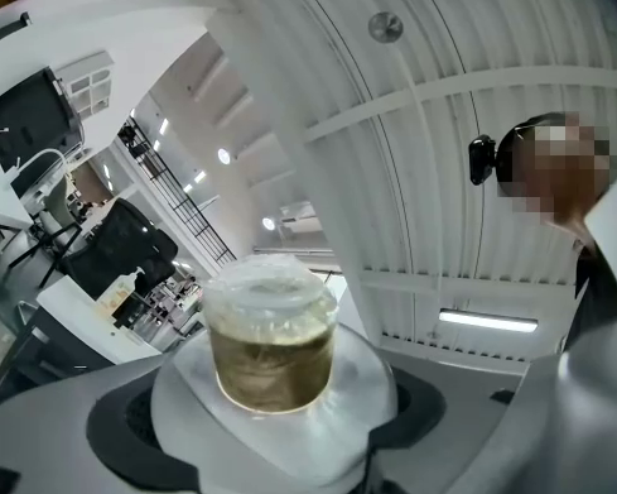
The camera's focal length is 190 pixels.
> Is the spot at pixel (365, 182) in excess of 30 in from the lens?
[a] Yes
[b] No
a
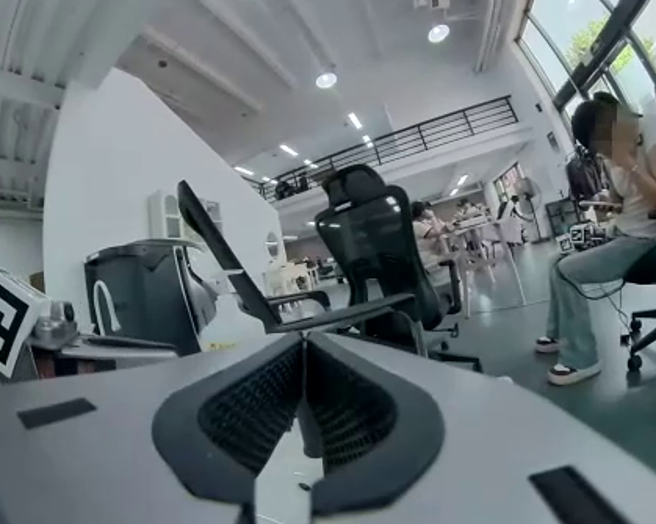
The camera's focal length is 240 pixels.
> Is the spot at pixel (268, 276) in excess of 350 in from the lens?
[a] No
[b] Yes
a
